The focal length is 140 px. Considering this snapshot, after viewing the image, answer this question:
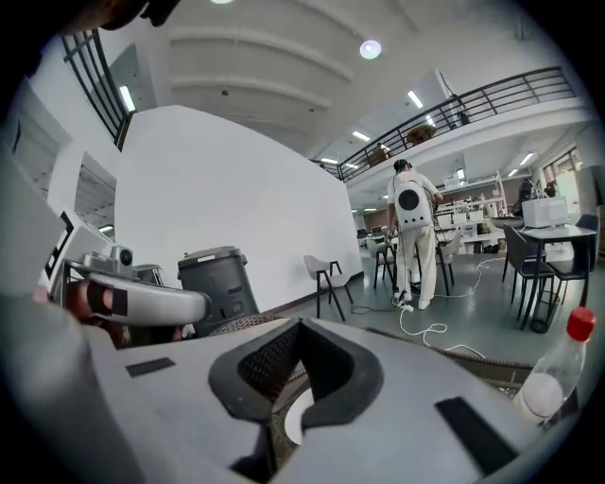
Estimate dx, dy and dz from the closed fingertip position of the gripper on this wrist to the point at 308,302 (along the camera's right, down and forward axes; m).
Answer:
(0.103, 0.840, 2.071)

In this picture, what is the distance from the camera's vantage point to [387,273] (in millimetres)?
2627

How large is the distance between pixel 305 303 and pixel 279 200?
1619 mm

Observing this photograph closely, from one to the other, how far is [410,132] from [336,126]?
2870mm

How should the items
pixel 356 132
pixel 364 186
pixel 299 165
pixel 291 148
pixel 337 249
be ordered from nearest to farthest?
pixel 299 165 < pixel 337 249 < pixel 364 186 < pixel 356 132 < pixel 291 148

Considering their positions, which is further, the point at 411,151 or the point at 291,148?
the point at 291,148

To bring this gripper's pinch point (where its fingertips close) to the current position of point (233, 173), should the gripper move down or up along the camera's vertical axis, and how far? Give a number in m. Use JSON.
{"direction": "up", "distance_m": 1.023}

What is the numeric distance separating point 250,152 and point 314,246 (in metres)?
1.747

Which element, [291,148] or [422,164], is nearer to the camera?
[422,164]

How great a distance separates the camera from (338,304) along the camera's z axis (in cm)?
150.3

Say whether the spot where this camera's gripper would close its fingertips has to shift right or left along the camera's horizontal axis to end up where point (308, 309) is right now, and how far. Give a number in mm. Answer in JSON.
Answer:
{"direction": "right", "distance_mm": 93}

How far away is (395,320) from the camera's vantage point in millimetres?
1240

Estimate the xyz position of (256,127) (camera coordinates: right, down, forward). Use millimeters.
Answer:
(-1778, -4600, 4452)

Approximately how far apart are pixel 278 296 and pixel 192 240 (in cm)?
132.3

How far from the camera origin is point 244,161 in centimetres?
176.1

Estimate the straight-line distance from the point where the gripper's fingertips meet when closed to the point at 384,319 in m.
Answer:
1.685

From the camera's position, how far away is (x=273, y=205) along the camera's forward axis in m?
1.970

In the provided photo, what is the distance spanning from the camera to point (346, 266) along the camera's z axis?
267.2cm

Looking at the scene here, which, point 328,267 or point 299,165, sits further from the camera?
point 299,165

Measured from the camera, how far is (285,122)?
4558 millimetres

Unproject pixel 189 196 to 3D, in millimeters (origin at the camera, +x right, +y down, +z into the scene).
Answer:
(-1352, -595, 1397)

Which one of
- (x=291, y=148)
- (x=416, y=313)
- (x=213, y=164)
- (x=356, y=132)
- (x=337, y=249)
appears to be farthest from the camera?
(x=291, y=148)

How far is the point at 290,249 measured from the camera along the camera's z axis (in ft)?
6.829

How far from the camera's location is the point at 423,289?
1.260m

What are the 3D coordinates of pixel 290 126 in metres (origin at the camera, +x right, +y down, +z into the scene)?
(-0.484, -4.875, 4.807)

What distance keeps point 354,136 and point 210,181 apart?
674.3 cm

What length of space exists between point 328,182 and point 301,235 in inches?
48.56
